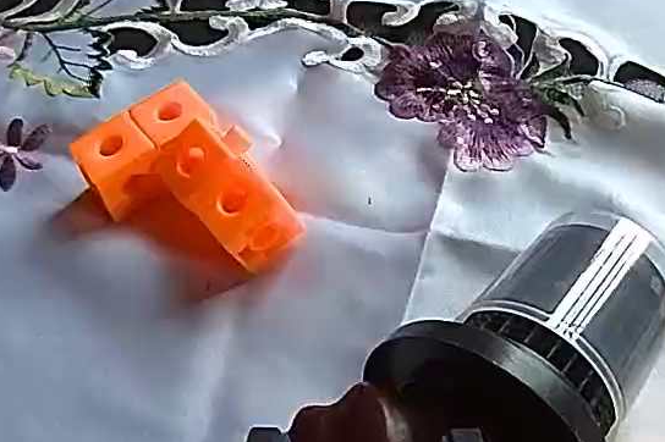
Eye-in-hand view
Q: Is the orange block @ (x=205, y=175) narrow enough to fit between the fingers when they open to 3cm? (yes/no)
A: Yes
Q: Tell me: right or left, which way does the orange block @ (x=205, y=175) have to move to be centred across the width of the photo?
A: Right
